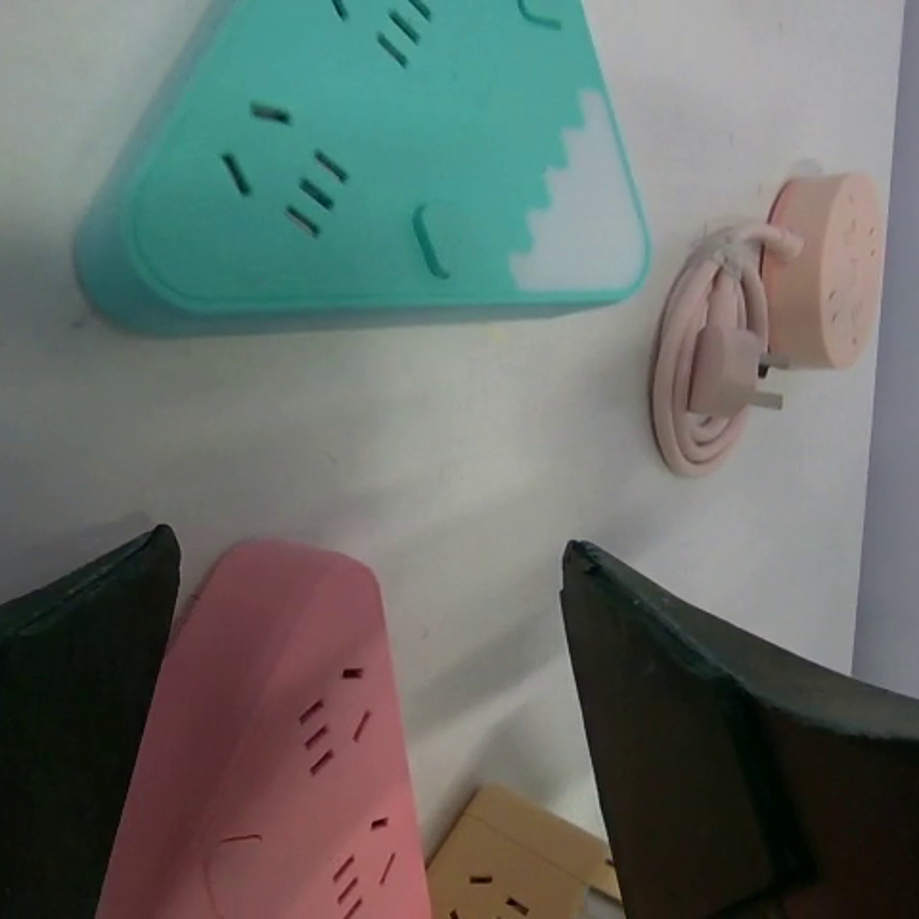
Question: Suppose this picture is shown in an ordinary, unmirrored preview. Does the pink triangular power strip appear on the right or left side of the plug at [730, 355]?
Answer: left

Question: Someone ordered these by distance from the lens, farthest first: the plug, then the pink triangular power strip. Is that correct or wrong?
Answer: correct

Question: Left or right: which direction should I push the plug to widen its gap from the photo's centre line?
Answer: right

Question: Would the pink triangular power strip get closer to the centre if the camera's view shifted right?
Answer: no

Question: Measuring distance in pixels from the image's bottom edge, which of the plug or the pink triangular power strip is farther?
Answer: the plug

